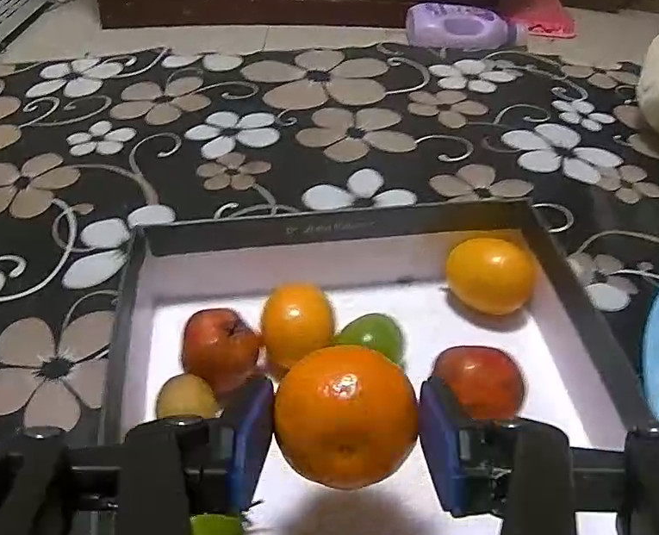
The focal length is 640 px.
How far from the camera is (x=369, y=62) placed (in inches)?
19.16

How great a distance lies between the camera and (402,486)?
8.62 inches

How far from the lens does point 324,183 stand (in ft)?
1.189

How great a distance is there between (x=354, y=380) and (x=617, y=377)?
0.118 metres

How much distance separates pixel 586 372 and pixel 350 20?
1.649 m

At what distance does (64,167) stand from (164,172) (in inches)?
2.67

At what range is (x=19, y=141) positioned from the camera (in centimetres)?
39.6

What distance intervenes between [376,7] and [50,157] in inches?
58.61

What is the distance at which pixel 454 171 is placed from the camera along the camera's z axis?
0.375 meters

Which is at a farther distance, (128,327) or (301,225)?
(301,225)

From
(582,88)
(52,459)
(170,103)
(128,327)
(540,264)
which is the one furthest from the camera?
(582,88)

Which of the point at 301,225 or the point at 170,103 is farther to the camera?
the point at 170,103

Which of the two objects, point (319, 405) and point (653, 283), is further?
point (653, 283)

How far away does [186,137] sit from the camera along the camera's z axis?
1.309 feet

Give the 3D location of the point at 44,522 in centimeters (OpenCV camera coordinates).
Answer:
(-3.8, 3.4, 7.6)

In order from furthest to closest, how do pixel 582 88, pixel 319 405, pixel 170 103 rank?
pixel 582 88 > pixel 170 103 > pixel 319 405

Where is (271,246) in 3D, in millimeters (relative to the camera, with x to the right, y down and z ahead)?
(-25, -9, 277)

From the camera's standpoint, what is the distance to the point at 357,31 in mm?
1702

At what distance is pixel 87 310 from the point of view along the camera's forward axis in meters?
0.284

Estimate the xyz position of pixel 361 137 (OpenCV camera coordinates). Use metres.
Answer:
(0.020, -0.082, 0.400)

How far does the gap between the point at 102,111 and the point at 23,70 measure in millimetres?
125

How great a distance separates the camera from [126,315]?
234 mm

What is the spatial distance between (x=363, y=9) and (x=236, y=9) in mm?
360
